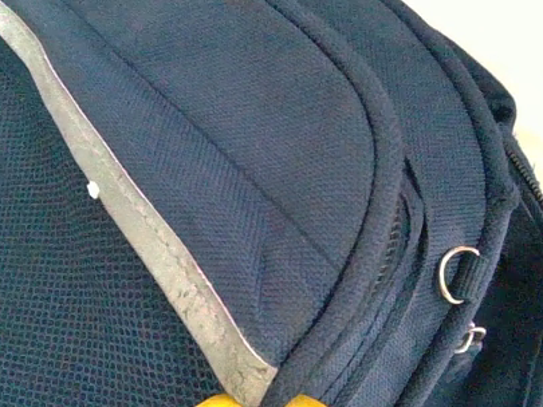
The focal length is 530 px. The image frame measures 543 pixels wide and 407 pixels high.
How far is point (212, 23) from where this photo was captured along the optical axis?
143 mm

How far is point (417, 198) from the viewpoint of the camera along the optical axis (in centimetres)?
11.9

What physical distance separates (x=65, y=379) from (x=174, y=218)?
0.164 ft

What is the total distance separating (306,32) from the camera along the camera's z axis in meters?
0.136

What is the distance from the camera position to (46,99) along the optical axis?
0.446 feet

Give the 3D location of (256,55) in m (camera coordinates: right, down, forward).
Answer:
(-0.004, -0.037, 0.136)

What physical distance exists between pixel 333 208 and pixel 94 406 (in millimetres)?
71

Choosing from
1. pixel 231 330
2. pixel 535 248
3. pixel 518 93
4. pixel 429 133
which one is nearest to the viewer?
pixel 231 330

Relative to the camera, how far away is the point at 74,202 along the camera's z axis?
0.459 ft

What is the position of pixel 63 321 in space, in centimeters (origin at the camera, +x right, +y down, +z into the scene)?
(-5.2, 3.0, 12.8)

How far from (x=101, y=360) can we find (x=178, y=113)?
0.205ft

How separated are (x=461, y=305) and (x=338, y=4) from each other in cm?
8.6

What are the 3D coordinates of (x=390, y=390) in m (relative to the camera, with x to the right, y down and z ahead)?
(0.027, 0.042, 0.117)

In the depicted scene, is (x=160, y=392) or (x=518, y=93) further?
(x=518, y=93)

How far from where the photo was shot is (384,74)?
135 millimetres

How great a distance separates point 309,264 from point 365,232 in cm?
1.3

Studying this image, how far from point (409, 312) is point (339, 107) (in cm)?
4.9

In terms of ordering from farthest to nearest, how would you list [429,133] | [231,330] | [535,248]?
[535,248]
[429,133]
[231,330]

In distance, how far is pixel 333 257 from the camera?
0.352 feet

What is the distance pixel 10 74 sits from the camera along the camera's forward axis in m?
0.165

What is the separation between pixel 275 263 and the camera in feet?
0.351

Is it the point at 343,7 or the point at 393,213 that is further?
the point at 343,7

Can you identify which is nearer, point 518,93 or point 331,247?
point 331,247
